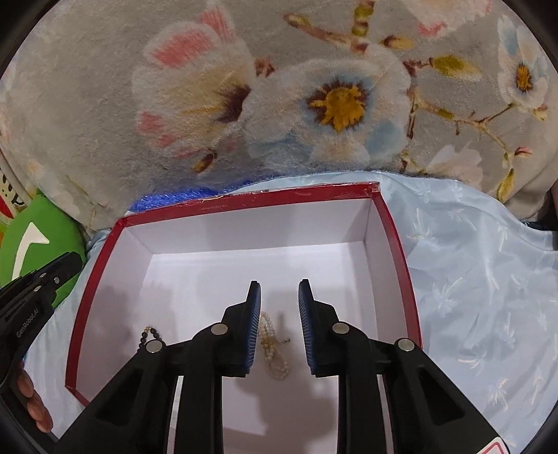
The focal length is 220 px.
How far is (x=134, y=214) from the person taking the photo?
23.6cm

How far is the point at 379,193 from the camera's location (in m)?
0.173

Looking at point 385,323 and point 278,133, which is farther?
point 278,133

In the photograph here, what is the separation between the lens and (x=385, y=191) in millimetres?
256

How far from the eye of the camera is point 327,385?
16.2cm

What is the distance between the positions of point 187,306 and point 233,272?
0.073 meters

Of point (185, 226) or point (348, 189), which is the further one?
point (185, 226)

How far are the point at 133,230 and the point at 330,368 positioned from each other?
11.89 inches

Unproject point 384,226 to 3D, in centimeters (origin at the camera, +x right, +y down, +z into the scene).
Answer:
(8.7, -0.7, 16.7)

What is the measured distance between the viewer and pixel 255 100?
8.19 inches

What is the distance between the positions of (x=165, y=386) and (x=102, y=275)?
243 millimetres

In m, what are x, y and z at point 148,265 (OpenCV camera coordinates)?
(-0.208, 0.049, 0.293)

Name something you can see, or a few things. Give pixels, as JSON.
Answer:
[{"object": "cream pearl necklace", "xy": [275, 353]}]

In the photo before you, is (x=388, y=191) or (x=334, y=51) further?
(x=388, y=191)

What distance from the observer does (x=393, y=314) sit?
0.473 feet

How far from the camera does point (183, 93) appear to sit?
189mm

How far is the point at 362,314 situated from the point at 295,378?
0.300 feet

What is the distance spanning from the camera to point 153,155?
267mm
